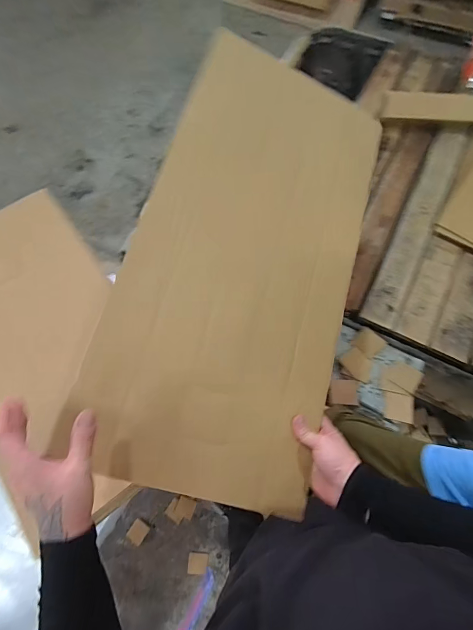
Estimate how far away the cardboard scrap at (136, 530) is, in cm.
119.7
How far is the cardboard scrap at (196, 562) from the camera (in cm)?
116.5
